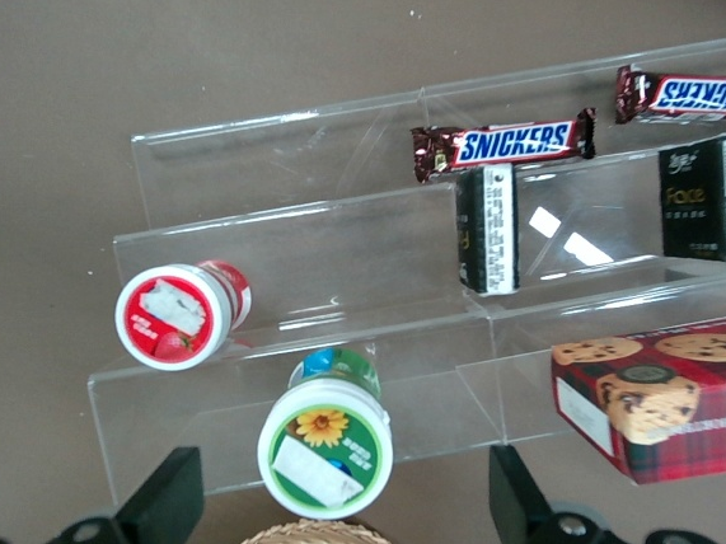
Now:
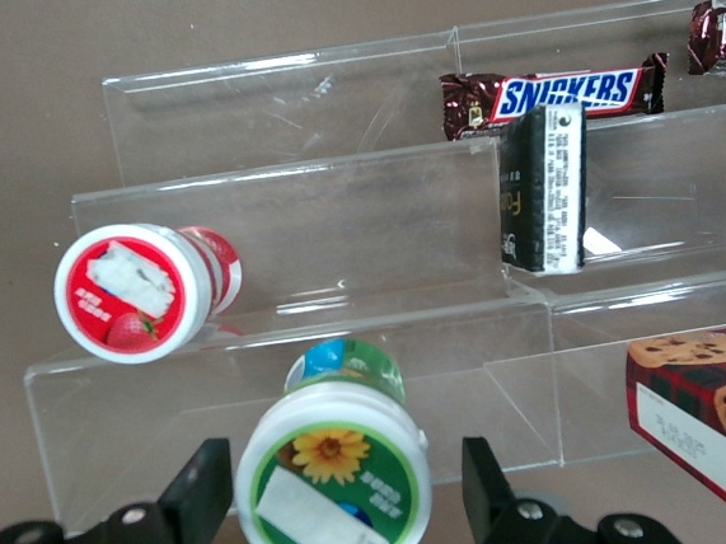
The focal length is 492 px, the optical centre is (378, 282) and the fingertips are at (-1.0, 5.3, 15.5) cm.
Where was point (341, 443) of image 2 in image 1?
[329, 418]
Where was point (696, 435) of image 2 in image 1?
[589, 413]
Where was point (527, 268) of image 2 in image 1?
[475, 290]
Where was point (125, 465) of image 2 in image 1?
[163, 452]
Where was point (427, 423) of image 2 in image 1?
[399, 412]
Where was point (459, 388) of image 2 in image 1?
[423, 385]
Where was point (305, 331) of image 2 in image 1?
[303, 342]
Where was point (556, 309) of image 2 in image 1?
[496, 322]
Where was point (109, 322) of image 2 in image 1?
[157, 339]
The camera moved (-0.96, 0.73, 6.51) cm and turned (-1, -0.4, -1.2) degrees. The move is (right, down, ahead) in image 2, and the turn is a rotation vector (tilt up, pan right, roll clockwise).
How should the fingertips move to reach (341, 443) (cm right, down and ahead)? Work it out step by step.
In image 1: (329, 418)
Lens distortion: small
With the camera's turn undone = (329, 418) rotated by (1, 0.4, 1.2) degrees = (330, 408)
Parallax in y = 408 - 443 = -35 px
Pixels from centre = 408 - 282 = 126 px
Depth = (focal length * move down - pixels from centre * move ahead) / parallax = (492 * 0.73 - 126 * 6.51) / (-35) = (359.16 - 820.26) / (-35) = -461.1 / (-35) = 13.2 cm
Right of the camera = (x - centre x) * depth / focal length = (341 - 378) * 13.2 / 492 = -1.0 cm
Down from the camera = (y - centre y) * depth / focal length = (443 - 282) * 13.2 / 492 = 4.3 cm
Offset = (right, down, depth) - fingertips = (-1.0, 4.3, 13.2) - (-1.0, 5.3, 15.5) = (0.0, -1.0, -2.3) cm
Would closing now pinch that exact spot? maybe
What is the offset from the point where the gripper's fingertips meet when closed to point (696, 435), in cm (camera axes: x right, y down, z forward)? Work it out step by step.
In image 1: (589, 413)
Lens distortion: small
With the camera's turn undone = (589, 413) rotated by (1, 0.4, 1.2) degrees = (589, 409)
Parallax in x = 589 - 696 = -107 px
Pixels from centre = 589 - 378 = 211 px
Depth = (focal length * move right - pixels from centre * move ahead) / parallax = (492 * (-0.96) - 211 * 6.51) / (-107) = (-472.32 - 1373.61) / (-107) = -1845.93 / (-107) = 17.3 cm
Right of the camera ≈ 11.4 cm
Down from the camera ≈ 5.4 cm
Offset = (right, down, depth) - fingertips = (11.4, 5.4, 17.3) - (-1.0, 5.3, 15.5) = (12.4, 0.1, 1.8) cm
Would closing now pinch that exact spot? no
